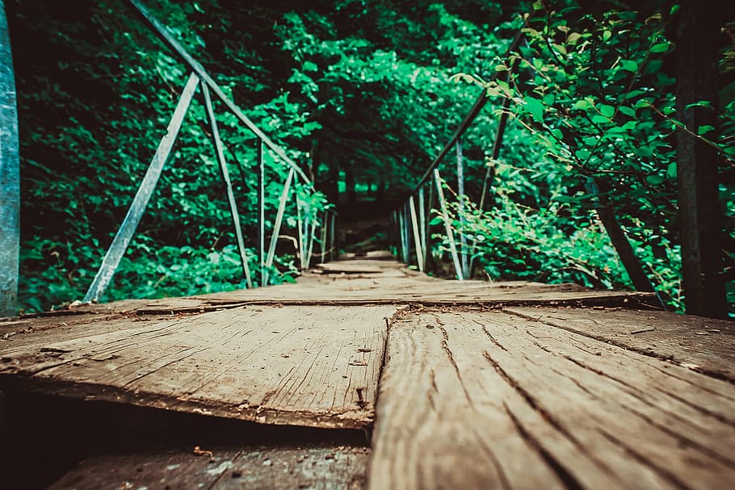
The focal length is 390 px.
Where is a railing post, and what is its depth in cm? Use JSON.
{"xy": [142, 196], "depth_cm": 152.0}
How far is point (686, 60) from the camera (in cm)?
108.4
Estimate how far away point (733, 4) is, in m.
1.050
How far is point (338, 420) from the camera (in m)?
0.672
